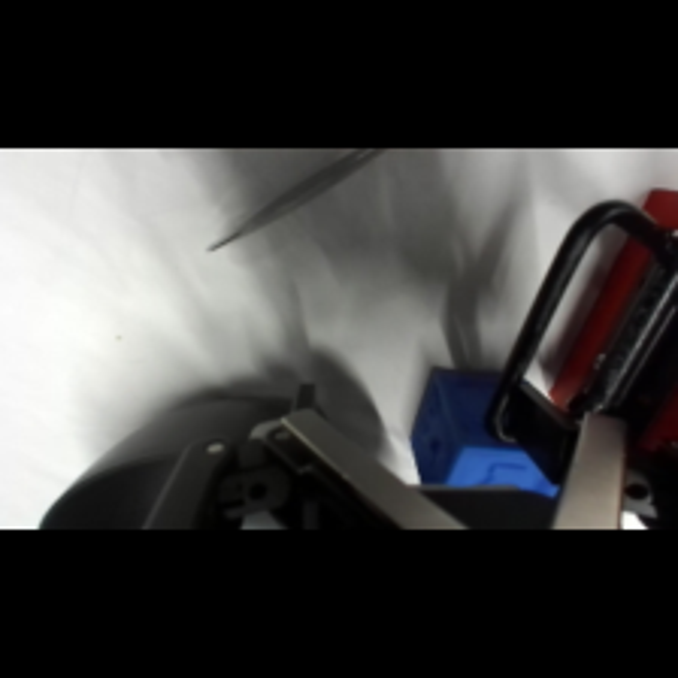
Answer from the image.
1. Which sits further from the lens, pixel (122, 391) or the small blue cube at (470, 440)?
Pixel (122, 391).
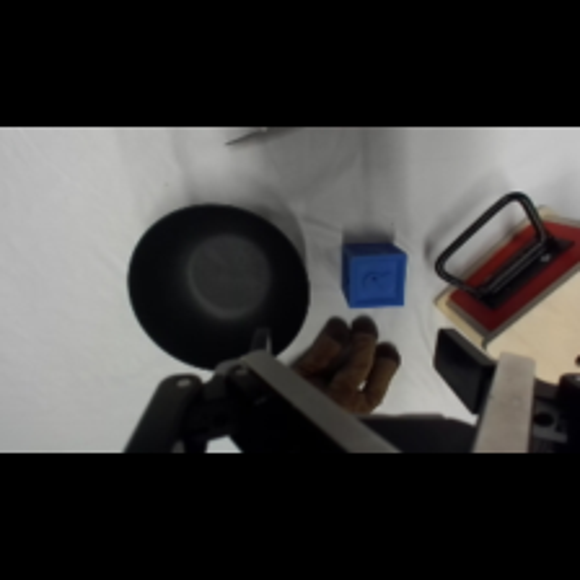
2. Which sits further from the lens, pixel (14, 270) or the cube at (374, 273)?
Pixel (14, 270).
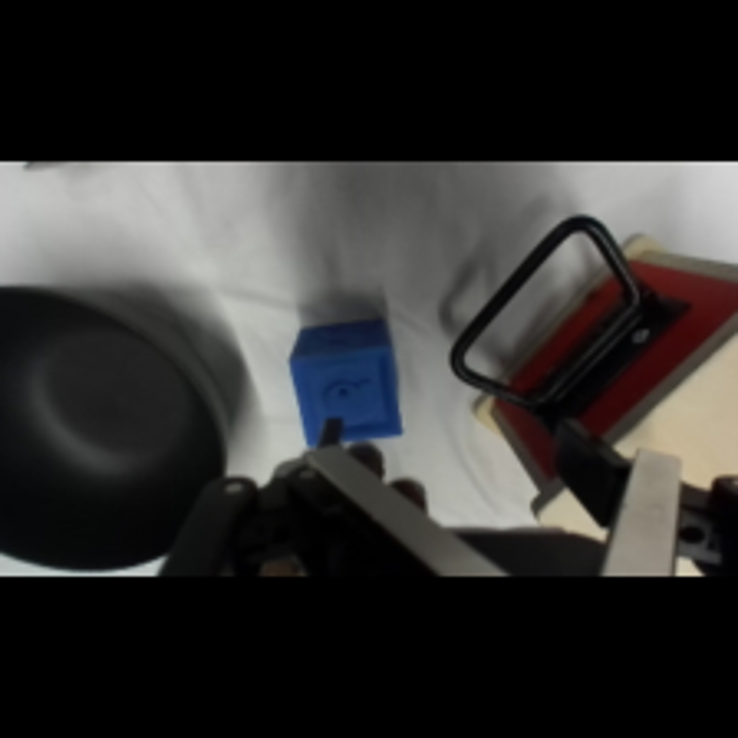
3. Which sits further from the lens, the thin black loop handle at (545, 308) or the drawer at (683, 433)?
The thin black loop handle.
